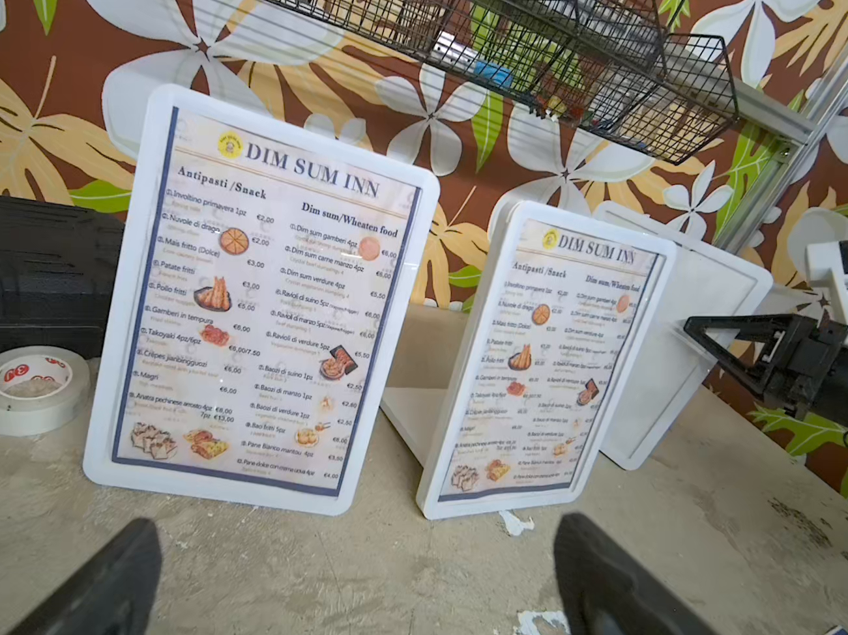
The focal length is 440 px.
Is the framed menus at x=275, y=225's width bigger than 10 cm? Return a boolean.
true
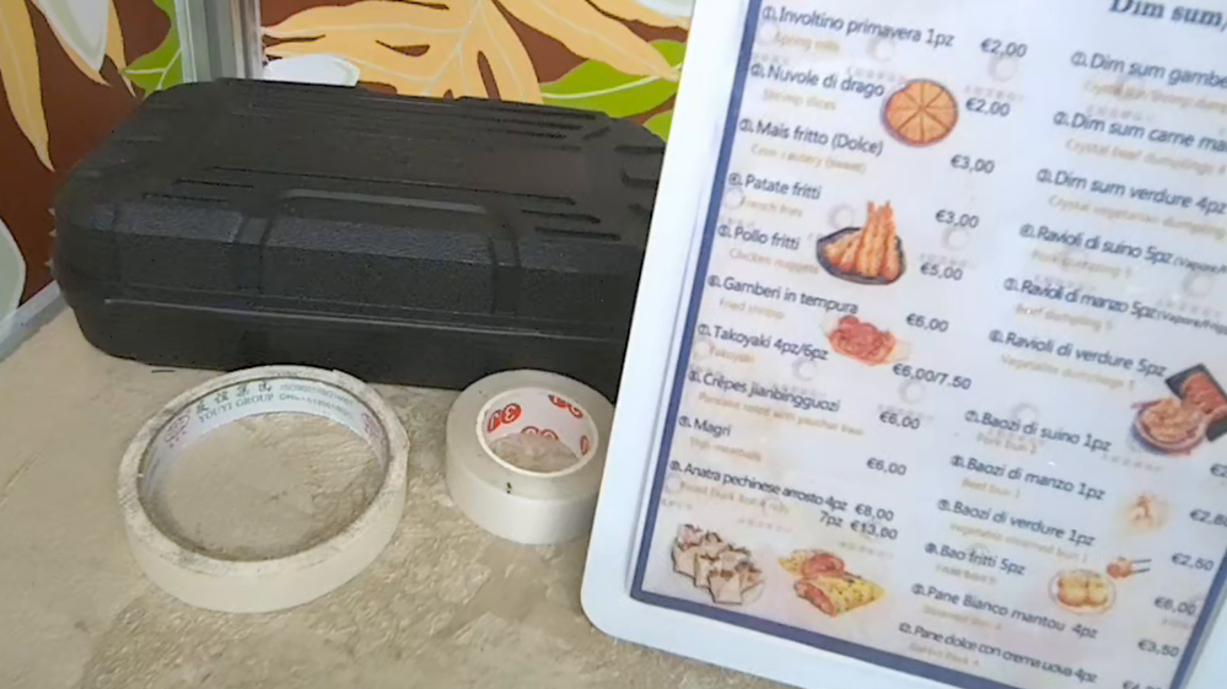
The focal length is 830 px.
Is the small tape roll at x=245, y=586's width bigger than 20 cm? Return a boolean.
false
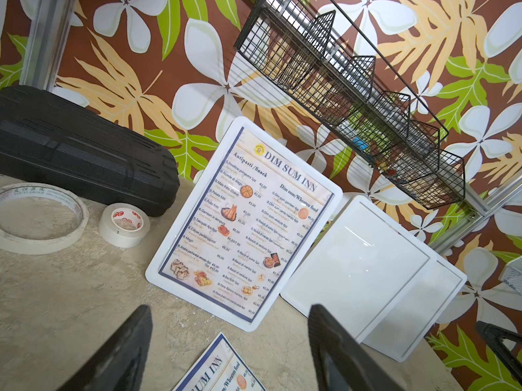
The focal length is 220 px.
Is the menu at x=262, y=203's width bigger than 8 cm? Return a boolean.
true
